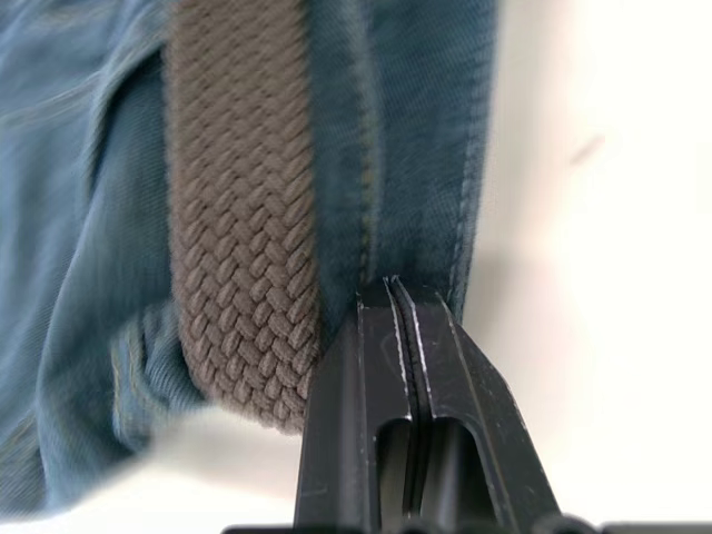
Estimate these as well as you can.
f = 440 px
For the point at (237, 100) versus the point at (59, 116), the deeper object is the point at (59, 116).
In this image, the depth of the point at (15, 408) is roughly 11.6 cm.
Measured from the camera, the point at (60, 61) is 14.0 cm away.
